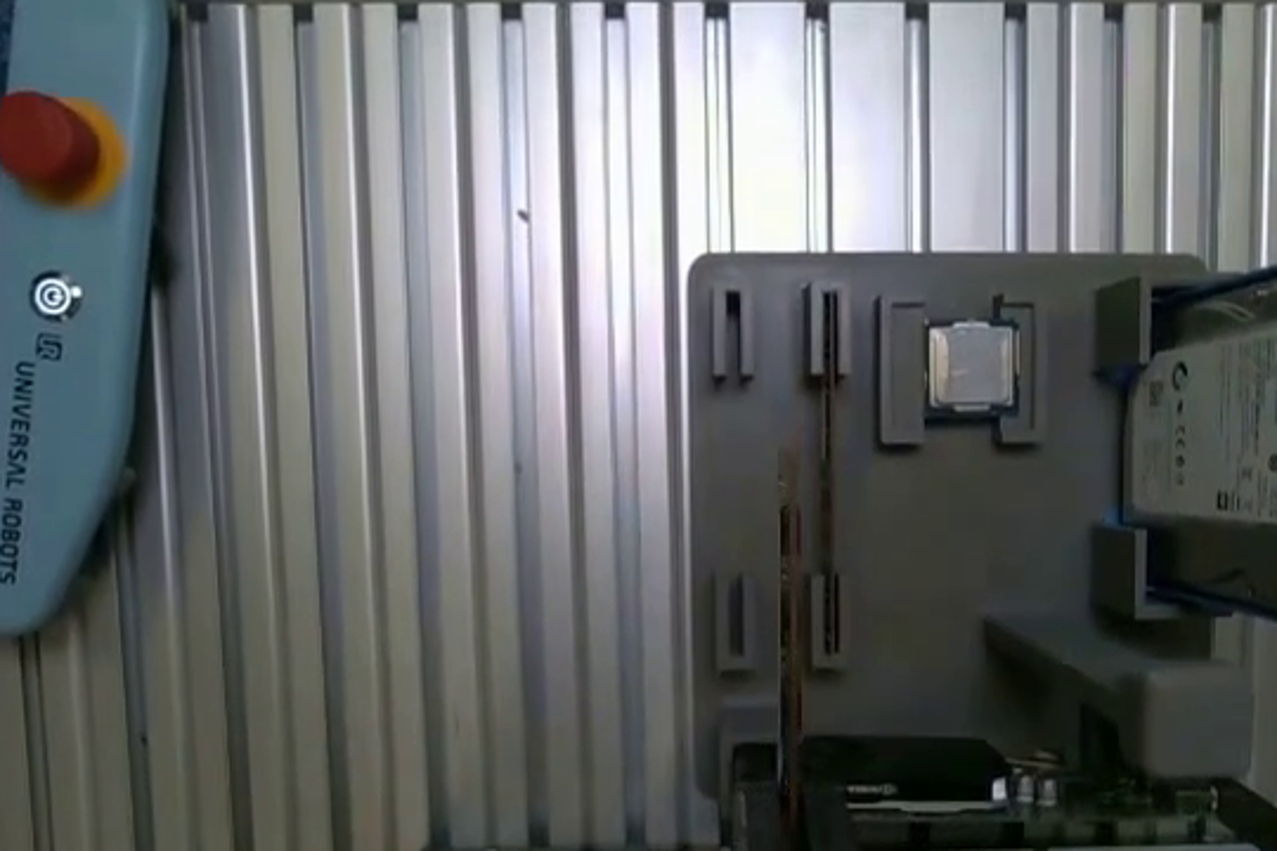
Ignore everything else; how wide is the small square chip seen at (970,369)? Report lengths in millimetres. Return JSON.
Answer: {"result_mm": 35}
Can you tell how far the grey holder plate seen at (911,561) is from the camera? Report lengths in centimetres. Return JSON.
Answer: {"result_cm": 37.1}
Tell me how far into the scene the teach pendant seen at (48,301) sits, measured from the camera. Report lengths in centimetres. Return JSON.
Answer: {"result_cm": 32.2}
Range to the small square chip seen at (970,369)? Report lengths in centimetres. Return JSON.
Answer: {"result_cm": 35.5}
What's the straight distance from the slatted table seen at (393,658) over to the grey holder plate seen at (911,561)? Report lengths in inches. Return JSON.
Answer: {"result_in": 8.3}
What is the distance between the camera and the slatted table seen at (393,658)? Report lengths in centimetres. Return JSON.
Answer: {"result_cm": 37.4}
